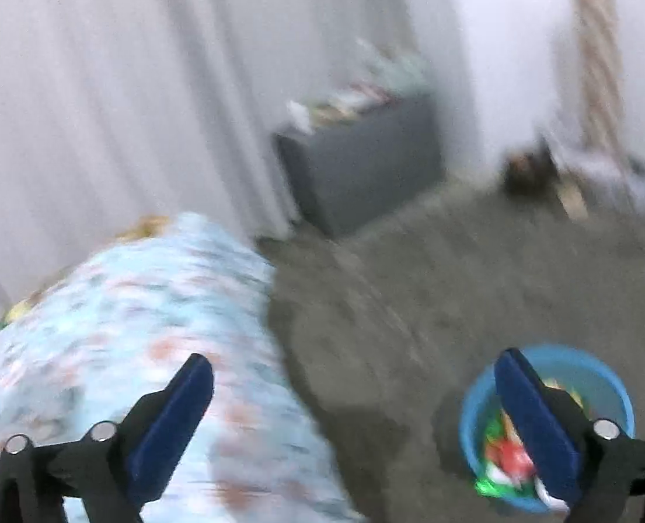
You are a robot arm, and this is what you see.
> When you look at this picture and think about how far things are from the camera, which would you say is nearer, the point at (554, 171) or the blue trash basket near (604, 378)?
The blue trash basket near (604, 378).
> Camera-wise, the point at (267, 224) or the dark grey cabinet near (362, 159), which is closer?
The dark grey cabinet near (362, 159).
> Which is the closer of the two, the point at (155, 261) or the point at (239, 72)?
The point at (155, 261).
